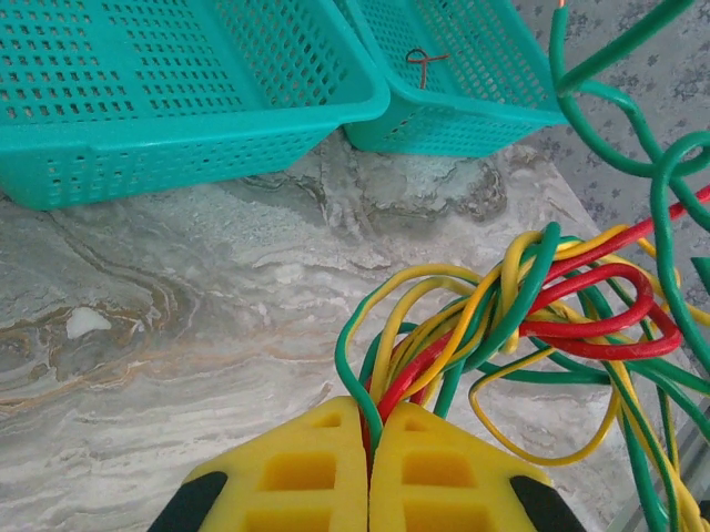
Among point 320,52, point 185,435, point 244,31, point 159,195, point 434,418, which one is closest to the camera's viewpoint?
point 434,418

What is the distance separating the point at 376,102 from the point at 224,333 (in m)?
0.184

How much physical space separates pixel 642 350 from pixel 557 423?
0.345 metres

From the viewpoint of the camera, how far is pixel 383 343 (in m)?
0.093

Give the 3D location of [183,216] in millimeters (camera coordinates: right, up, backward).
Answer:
(-125, 35, -306)

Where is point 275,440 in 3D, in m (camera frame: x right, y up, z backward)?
(-0.014, -0.030, -0.074)

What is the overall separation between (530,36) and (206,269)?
0.446m

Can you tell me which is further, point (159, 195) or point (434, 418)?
point (159, 195)

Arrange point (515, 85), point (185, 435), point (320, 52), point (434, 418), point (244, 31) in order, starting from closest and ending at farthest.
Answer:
point (434, 418) < point (185, 435) < point (320, 52) < point (244, 31) < point (515, 85)

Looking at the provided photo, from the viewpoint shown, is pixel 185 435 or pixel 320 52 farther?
pixel 320 52

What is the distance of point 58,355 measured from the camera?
0.234 meters

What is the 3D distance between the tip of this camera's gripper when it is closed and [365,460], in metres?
0.026

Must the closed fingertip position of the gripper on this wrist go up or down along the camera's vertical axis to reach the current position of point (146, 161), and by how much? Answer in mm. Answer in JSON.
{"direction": "up", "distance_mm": 95}

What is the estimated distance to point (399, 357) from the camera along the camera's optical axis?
0.093 m

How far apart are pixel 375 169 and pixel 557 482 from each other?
0.315 metres

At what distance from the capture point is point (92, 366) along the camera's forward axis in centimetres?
23.9

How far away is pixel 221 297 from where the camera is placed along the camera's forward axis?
11.49 inches

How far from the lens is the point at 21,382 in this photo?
221mm

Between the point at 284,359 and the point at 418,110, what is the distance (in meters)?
0.220

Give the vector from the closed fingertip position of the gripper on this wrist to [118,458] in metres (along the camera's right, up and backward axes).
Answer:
(-0.128, -0.065, -0.132)

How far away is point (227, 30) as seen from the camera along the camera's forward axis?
39.6cm

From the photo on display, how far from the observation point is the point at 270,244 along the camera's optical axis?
12.94 inches

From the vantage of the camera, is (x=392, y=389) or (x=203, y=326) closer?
(x=392, y=389)

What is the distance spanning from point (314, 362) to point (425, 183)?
234mm

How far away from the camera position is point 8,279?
23.9cm

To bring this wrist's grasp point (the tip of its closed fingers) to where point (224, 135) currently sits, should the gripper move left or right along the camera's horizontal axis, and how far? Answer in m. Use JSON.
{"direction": "left", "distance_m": 0.071}

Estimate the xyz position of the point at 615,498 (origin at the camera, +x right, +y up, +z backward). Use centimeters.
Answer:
(21.8, -19.8, -36.7)
